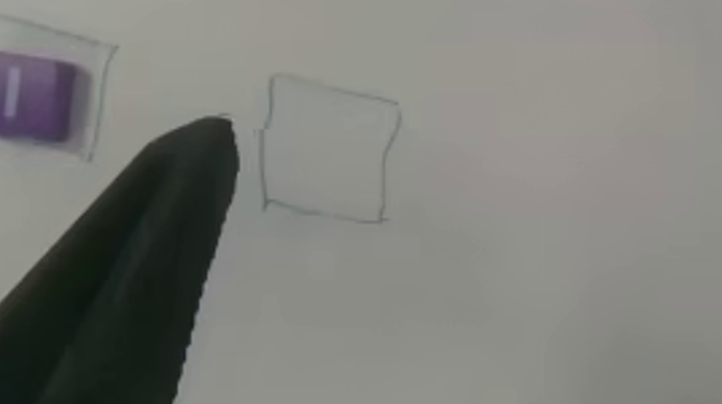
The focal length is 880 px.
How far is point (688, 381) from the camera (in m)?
0.341
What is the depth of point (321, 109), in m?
0.330
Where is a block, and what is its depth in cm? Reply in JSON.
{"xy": [20, 84], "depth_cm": 30.9}
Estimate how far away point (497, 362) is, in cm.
33.7
